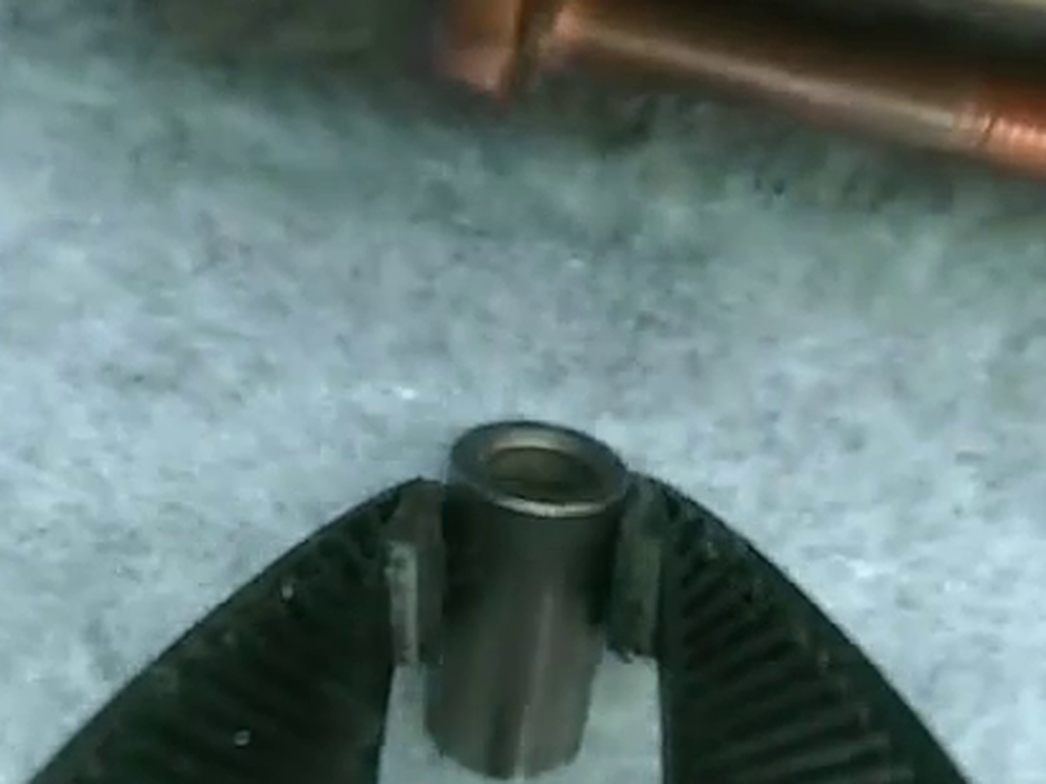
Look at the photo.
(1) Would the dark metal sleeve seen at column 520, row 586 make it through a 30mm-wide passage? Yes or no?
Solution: Yes.
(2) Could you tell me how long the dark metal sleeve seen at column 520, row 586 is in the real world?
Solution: 37mm.
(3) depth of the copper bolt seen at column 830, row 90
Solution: 97mm.
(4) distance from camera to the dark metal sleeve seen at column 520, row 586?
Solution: 110mm.
